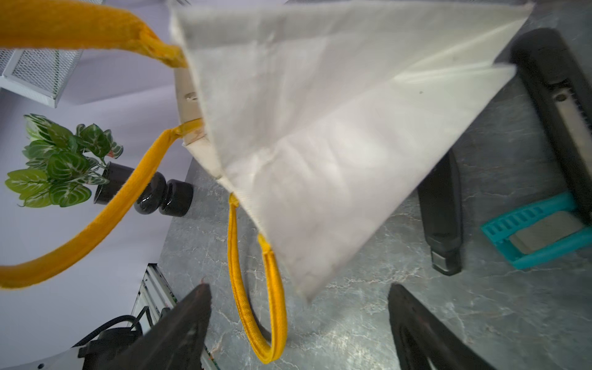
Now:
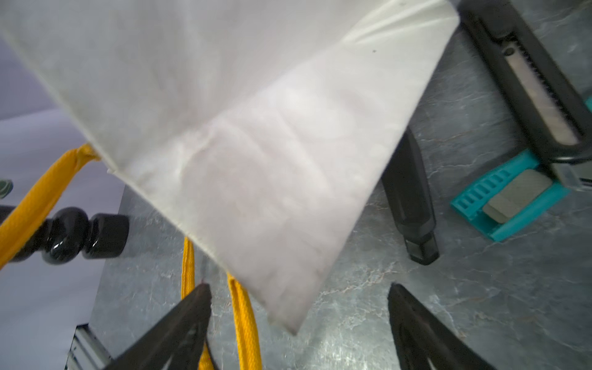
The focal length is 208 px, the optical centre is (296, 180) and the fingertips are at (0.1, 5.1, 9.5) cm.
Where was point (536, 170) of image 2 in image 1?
[570, 213]
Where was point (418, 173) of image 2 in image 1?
[454, 195]
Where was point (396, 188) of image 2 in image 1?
[431, 204]
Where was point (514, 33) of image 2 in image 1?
[568, 80]
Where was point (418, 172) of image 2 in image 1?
[454, 194]
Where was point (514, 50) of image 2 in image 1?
[566, 97]
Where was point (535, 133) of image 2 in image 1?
[576, 180]
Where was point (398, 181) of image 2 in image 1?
[433, 199]
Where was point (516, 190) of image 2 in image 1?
[545, 228]
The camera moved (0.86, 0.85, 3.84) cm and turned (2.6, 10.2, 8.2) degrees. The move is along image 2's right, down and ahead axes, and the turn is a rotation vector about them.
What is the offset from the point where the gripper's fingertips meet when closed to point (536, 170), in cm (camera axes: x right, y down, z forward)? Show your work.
Same point in image 1: (570, 213)
Lens distortion: small
Corrected for the turn = (570, 213) rotated by (-2.6, -10.2, -8.2) degrees = (490, 186)
Parallax in x = 490 − 536 = -46 px
Pixels from centre = 490 − 296 = 194 px
Depth = (focal length × move right − pixels from centre × move ahead) / parallax = (208 × 0.86 − 194 × 3.84) / (-46) = (178.88 − 744.96) / (-46) = -566.08 / (-46) = 12.3 cm
Right of the camera = (x − centre x) × depth / focal length = (536 − 296) × 12.3 / 208 = 14.2 cm
Down from the camera = (y − centre y) × depth / focal length = (170 − 180) × 12.3 / 208 = -0.6 cm
Offset = (right, down, depth) − fingertips = (14.2, -0.6, 12.3) − (0.1, 5.1, 9.5) = (14.1, -5.7, 2.8) cm
Between the fingers? no
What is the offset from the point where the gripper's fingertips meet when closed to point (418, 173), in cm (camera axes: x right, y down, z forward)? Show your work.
Same point in image 1: (454, 195)
Lens distortion: small
Corrected for the turn = (454, 195) rotated by (-2.6, -10.2, -8.2) degrees = (403, 185)
Parallax in x = 403 − 418 = -15 px
Pixels from centre = 403 − 296 = 107 px
Depth = (focal length × move right − pixels from centre × move ahead) / parallax = (208 × 0.86 − 107 × 3.84) / (-15) = (178.88 − 410.88) / (-15) = -232 / (-15) = 15.5 cm
Right of the camera = (x − centre x) × depth / focal length = (418 − 296) × 15.5 / 208 = 9.1 cm
Down from the camera = (y − centre y) × depth / focal length = (173 − 180) × 15.5 / 208 = -0.5 cm
Offset = (right, down, depth) − fingertips = (9.1, -0.5, 15.5) − (0.1, 5.1, 9.5) = (9.0, -5.6, 6.0) cm
Between the fingers? no
